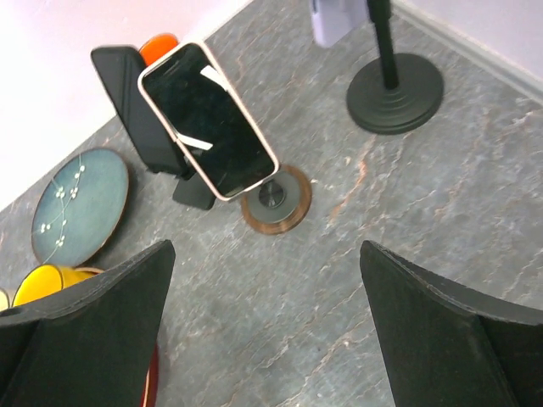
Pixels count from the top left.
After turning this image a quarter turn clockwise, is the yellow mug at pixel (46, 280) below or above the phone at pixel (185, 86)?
above

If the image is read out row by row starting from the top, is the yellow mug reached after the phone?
yes

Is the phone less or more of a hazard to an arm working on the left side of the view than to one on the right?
more

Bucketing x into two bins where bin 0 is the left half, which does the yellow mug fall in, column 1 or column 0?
column 0

